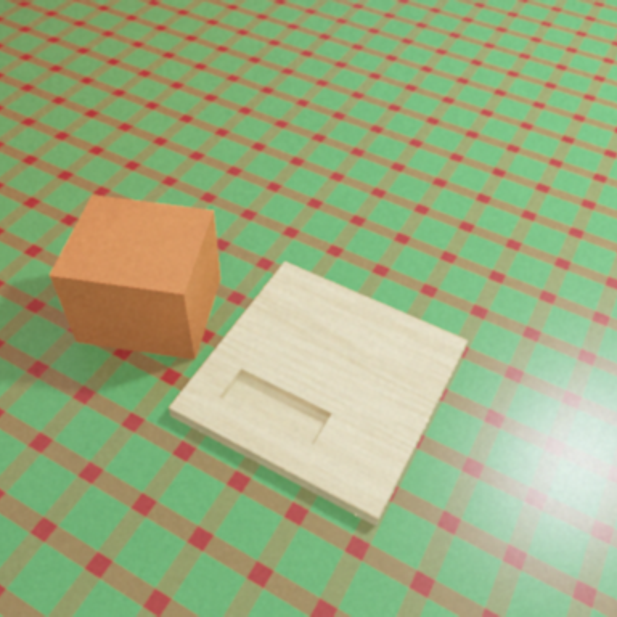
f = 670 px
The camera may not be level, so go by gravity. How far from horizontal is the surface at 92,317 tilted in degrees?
90
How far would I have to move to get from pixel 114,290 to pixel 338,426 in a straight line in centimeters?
14.6
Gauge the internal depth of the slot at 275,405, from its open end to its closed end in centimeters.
0.7
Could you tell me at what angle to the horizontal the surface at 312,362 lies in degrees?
0
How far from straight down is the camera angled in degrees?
39
